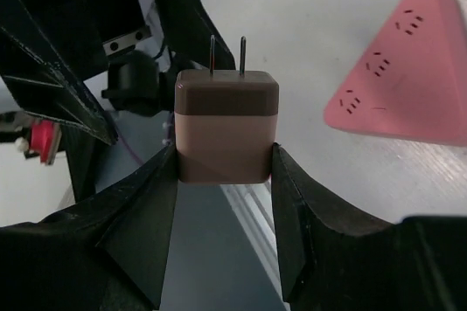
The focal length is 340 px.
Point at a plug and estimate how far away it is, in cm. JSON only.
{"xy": [226, 108], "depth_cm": 13.2}
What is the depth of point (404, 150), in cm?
30.7
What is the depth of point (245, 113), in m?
0.133
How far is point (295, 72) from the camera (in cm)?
42.0
